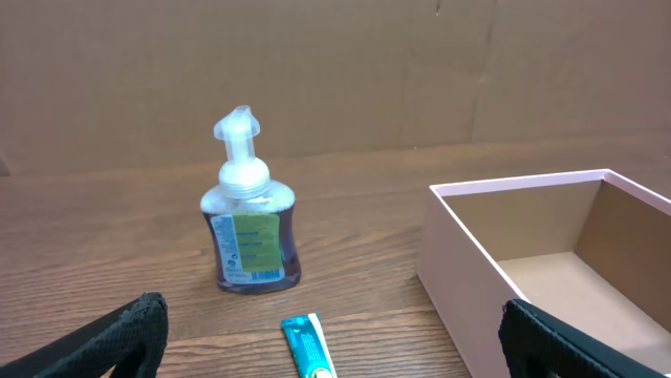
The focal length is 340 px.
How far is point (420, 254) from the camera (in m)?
0.34
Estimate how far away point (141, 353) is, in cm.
8.3
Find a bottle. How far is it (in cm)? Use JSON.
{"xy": [247, 204], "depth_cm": 27.9}
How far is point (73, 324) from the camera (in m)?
0.30
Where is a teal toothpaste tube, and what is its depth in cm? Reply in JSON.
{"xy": [301, 327], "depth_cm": 28.6}
